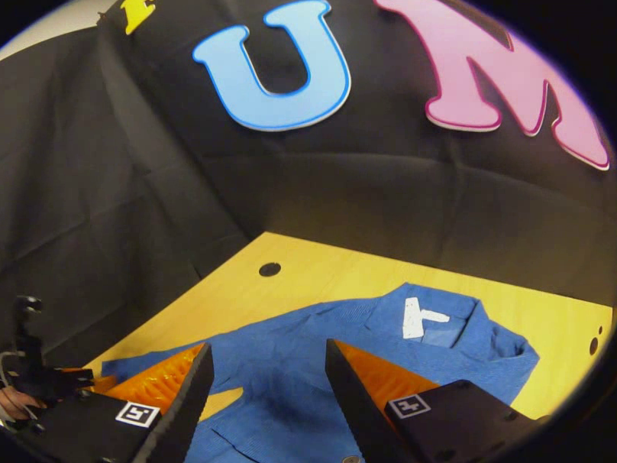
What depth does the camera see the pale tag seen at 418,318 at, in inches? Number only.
14.3
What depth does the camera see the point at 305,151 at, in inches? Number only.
18.2
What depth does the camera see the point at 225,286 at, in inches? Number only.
21.0
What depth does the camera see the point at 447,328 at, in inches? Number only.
12.8
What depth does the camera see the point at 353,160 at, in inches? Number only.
16.7
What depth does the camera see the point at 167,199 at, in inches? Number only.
25.4
